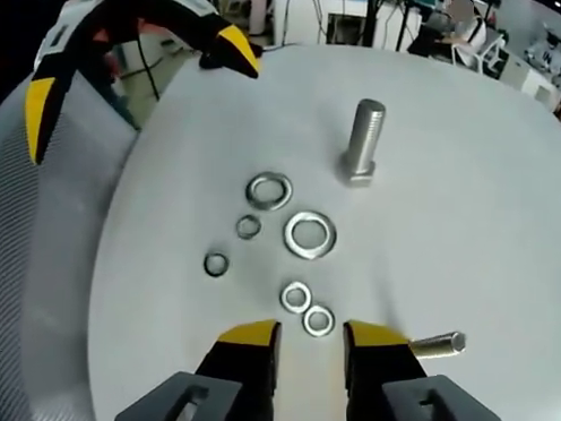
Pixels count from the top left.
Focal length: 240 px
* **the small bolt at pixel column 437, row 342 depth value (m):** 0.08
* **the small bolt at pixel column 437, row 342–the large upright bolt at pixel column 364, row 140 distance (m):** 0.13
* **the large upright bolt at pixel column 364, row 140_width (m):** 0.02
